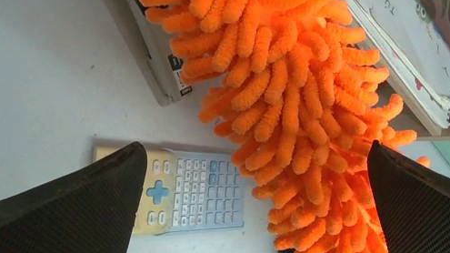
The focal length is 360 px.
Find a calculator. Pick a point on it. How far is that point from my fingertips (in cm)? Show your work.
Where the fingertips would meet: pixel (255, 151), depth ≈ 14.9 cm
Calculator: pixel (192, 189), depth ≈ 35.0 cm
Forward = object depth - fingertip depth = 35.0 - 14.9 = 20.1 cm
Right of the fingertips ≈ -6.5 cm
Down from the fingertips ≈ 6.2 cm
Total distance = √(forward² + right² + down²) = √(20.1² + (-6.5)² + 6.2²) = 22.0 cm
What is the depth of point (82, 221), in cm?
9.6
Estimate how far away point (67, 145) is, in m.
0.298
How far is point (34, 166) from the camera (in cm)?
28.2
